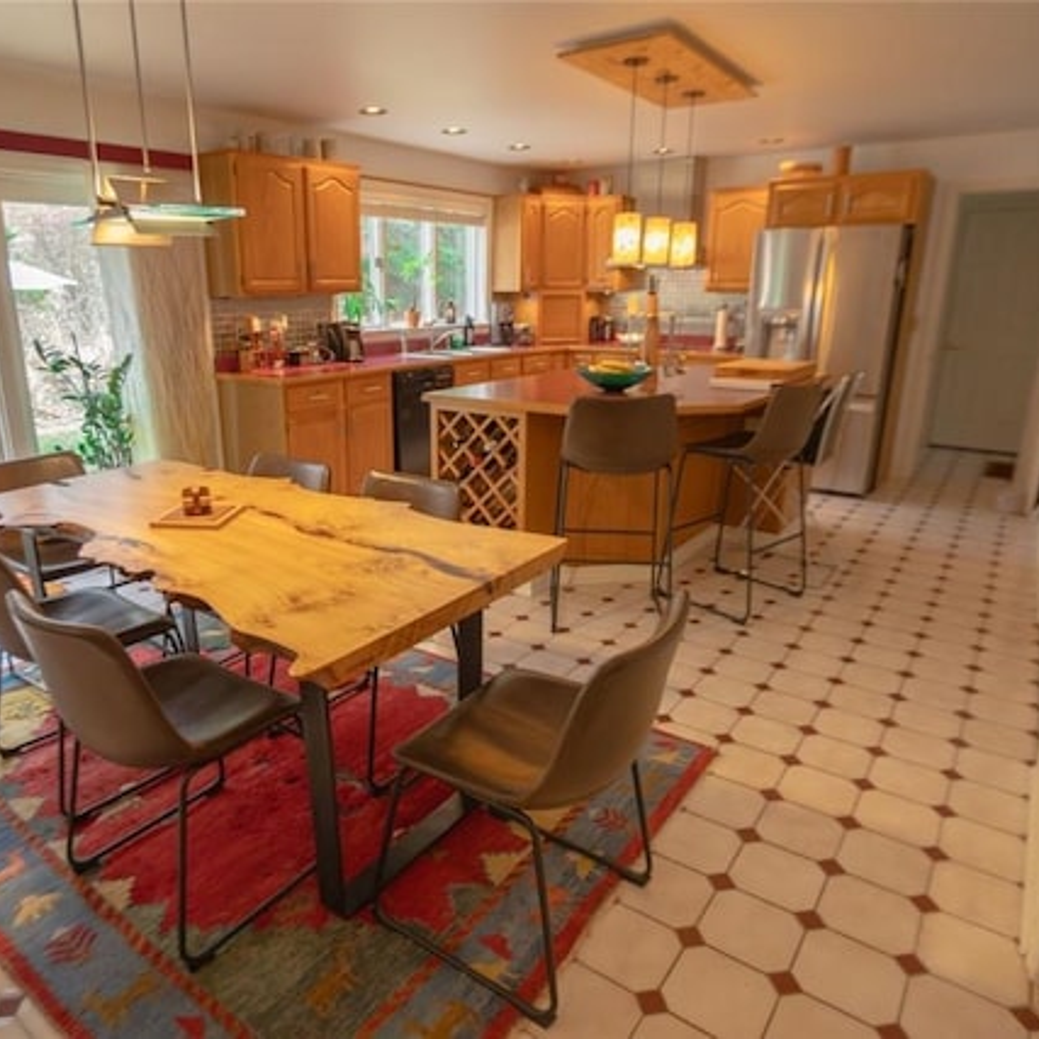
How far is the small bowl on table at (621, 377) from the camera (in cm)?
326.4
